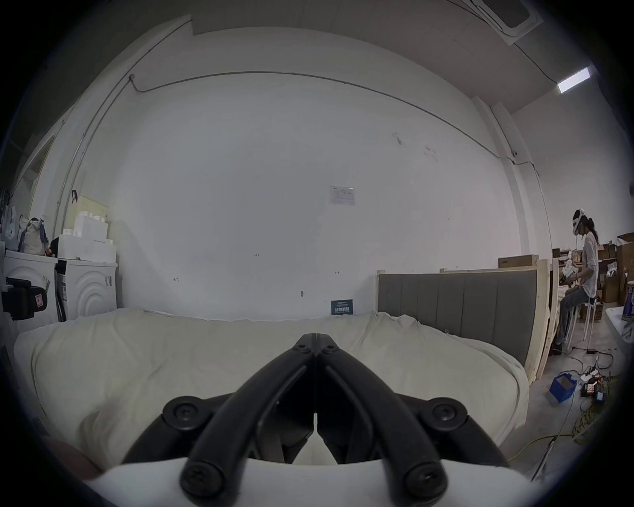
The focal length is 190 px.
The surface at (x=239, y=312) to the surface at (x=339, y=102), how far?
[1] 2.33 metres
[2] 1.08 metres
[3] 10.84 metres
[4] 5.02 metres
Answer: 1
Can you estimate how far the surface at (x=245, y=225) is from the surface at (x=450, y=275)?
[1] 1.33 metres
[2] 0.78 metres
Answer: 1
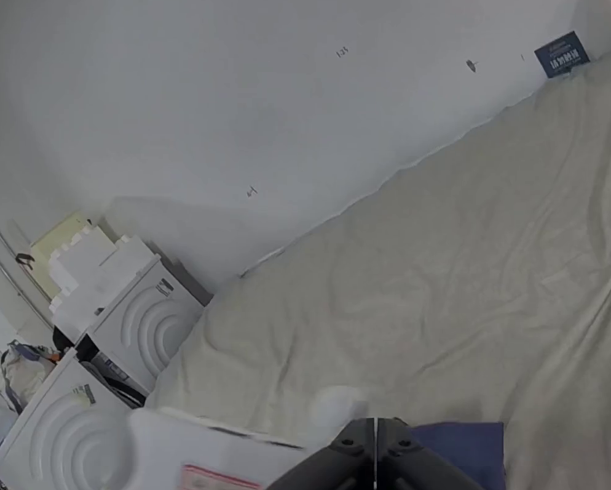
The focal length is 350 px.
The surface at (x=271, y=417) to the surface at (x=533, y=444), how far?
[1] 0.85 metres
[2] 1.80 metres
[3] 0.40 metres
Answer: 3
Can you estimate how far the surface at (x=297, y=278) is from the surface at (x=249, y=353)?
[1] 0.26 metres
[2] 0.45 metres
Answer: 1
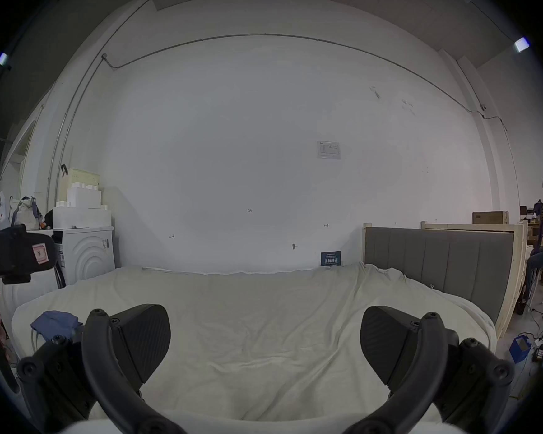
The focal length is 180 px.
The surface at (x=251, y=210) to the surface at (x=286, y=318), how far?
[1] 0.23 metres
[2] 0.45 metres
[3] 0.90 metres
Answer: 3
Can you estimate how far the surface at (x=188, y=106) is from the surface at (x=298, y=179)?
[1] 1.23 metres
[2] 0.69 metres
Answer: 1
